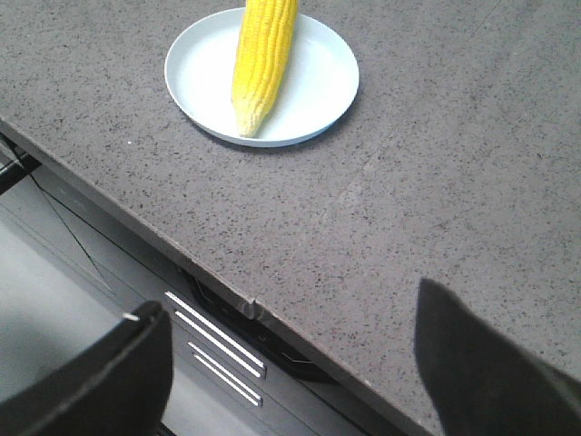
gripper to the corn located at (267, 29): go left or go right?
From what I can see, left.

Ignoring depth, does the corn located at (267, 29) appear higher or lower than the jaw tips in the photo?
In the photo, the corn located at (267, 29) appears higher than the jaw tips.

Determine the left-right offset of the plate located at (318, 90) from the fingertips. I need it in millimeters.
24 mm right to line up with the plate located at (318, 90).

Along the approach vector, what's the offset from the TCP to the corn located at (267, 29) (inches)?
Still 13.3 in.

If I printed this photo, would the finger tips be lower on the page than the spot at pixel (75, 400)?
No.

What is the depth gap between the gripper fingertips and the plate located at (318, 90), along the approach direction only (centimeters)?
Approx. 35.4 cm.

